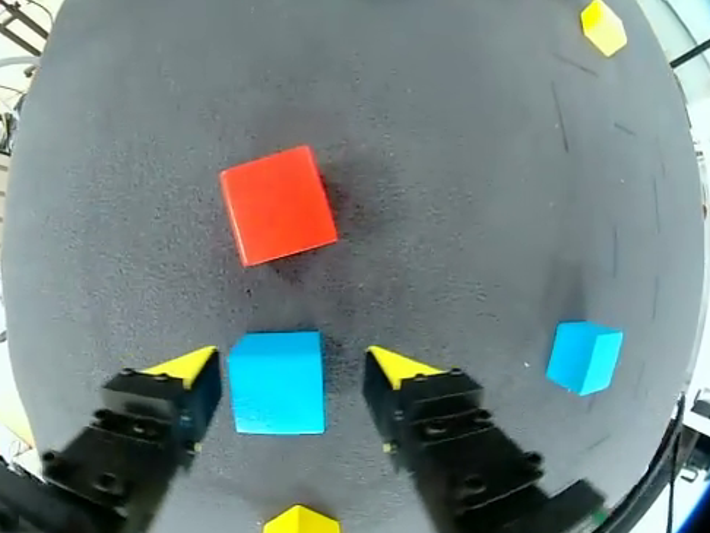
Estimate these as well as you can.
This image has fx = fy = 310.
The blue cube at 276,383: less than 1 in from camera? Yes or no? Answer: no
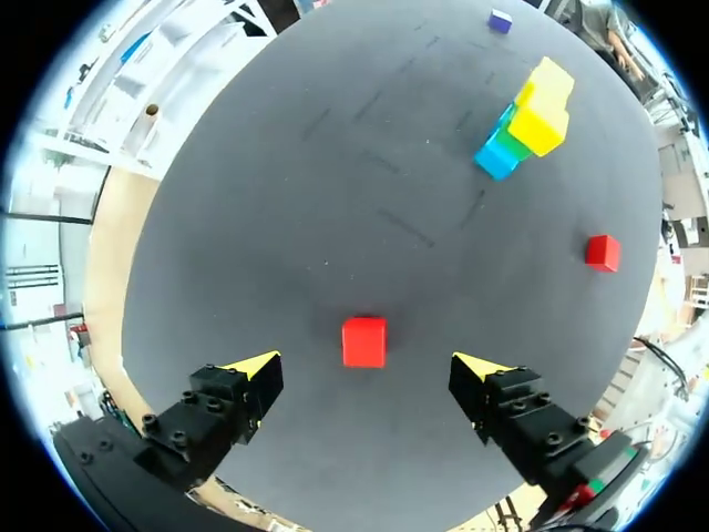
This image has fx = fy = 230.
The red cube at 363,340: less than 3 in from camera? Yes or no? Answer: no
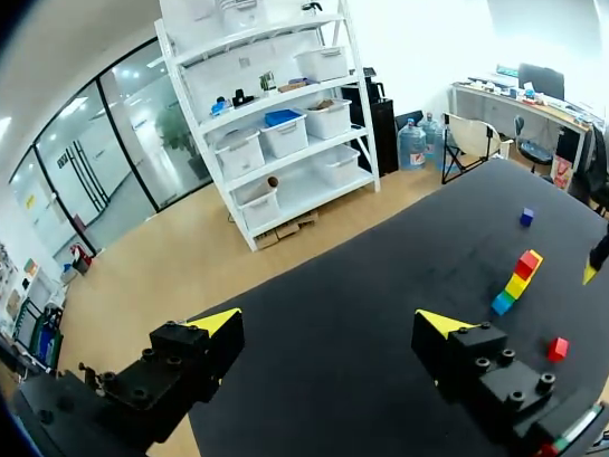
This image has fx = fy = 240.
The small purple cube at 527,217: less than 10 in from camera? Yes or no? Answer: no
